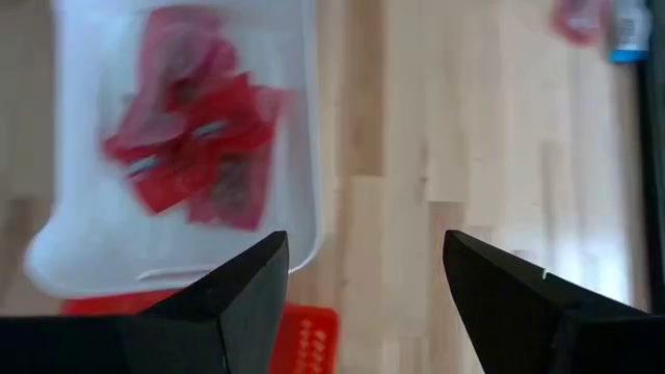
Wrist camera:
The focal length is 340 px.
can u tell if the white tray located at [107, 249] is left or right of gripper Left, I think.
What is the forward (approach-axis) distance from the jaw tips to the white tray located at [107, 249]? Roughly 10.0 centimeters.
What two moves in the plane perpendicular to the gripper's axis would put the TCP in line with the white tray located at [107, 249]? Move the gripper 16.7 centimeters to the left and 6.3 centimeters down.
